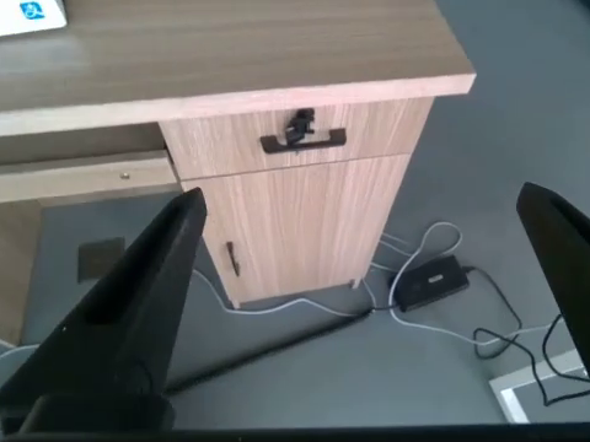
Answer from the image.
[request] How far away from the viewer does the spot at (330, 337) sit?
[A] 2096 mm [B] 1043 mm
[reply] [B] 1043 mm
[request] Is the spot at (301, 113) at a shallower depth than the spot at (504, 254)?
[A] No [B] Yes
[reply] [B] Yes
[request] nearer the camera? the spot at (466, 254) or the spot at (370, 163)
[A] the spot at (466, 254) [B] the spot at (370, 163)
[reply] [B] the spot at (370, 163)
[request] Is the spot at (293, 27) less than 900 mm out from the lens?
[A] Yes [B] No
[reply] [A] Yes
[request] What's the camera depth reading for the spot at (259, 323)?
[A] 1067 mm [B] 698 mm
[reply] [A] 1067 mm
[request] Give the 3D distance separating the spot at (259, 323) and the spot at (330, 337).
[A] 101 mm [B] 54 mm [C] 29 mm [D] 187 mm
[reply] [D] 187 mm
